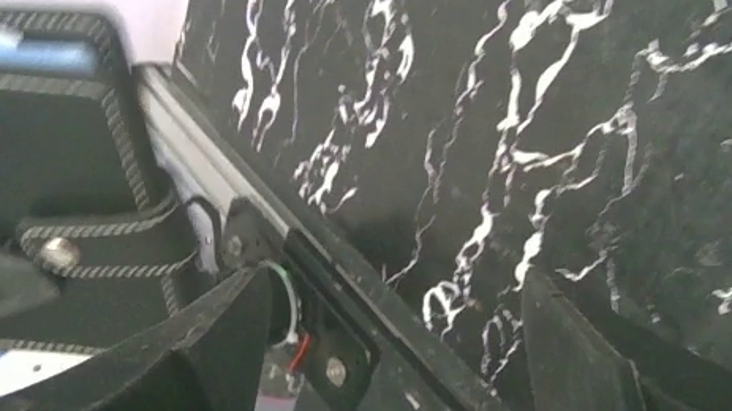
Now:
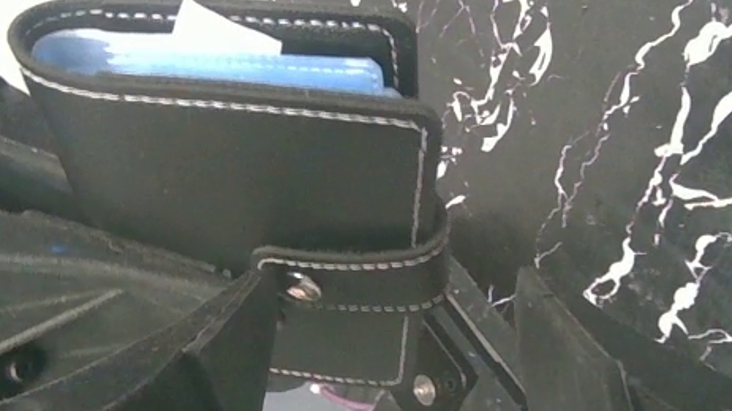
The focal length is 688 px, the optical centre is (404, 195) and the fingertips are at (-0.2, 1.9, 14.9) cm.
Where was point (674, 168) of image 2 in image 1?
[513, 138]
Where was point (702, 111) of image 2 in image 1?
[529, 87]
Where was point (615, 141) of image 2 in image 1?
[468, 122]
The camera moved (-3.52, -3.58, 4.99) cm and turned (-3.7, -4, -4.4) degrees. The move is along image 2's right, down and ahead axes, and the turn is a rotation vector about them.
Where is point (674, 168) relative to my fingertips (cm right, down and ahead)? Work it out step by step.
In image 1: (513, 138)
Lens distortion: small
With the camera's turn undone = (513, 138) rotated by (3.7, 4, 4.4) degrees = (570, 102)
Disparity in x = 570 - 674 = -104 px
Pixels from centre = 570 - 404 = 166 px
Depth = (focal length * move right - pixels from centre * move ahead) / disparity = (688 * (-3.52) - 166 * 4.99) / (-104) = (-2421.76 - 828.34) / (-104) = -3250.1 / (-104) = 31.3 cm
Right of the camera = (x - centre x) * depth / focal length = (674 - 404) * 31.3 / 688 = 12.3 cm
Down from the camera = (y - centre y) * depth / focal length = (168 - 195) * 31.3 / 688 = -1.2 cm
Offset = (right, down, depth) - fingertips = (12.3, -1.2, 31.3) - (-0.2, 1.9, 14.9) = (12.5, -3.1, 16.4) cm
Between the fingers? no
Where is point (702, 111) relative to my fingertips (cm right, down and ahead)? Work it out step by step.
In image 1: (529, 87)
Lens distortion: small
With the camera's turn undone = (529, 87) rotated by (3.7, 4, 4.4) degrees = (591, 51)
Disparity in x = 591 - 702 = -111 px
Pixels from centre = 591 - 404 = 187 px
Depth = (focal length * move right - pixels from centre * move ahead) / disparity = (688 * (-3.52) - 187 * 4.99) / (-111) = (-2421.76 - 933.13) / (-111) = -3354.89 / (-111) = 30.2 cm
Right of the camera = (x - centre x) * depth / focal length = (702 - 404) * 30.2 / 688 = 13.1 cm
Down from the camera = (y - centre y) * depth / focal length = (111 - 195) * 30.2 / 688 = -3.7 cm
Offset = (right, down, depth) - fingertips = (13.1, -3.7, 30.2) - (-0.2, 1.9, 14.9) = (13.3, -5.6, 15.3) cm
Between the fingers? no
